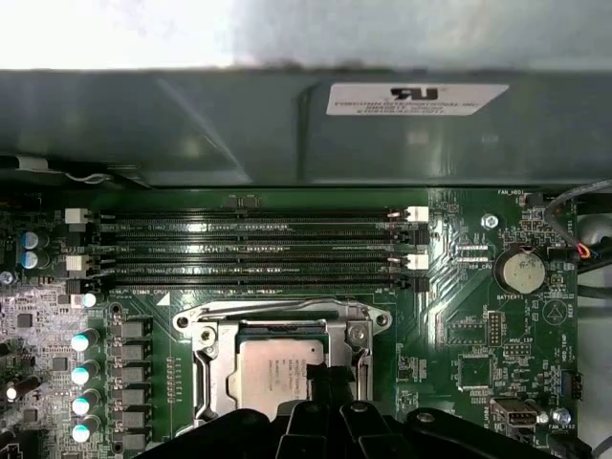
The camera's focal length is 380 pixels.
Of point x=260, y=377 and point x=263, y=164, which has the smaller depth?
Looks like point x=263, y=164.
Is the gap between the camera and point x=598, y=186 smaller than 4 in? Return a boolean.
false
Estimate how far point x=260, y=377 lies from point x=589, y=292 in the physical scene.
Around 6.8 in, point to point.
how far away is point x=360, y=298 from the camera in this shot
I'd estimate 7.1 in.
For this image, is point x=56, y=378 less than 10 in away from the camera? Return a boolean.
true
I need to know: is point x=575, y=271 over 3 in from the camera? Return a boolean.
true
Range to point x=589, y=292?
The camera is 7.6 in from point x=589, y=292.
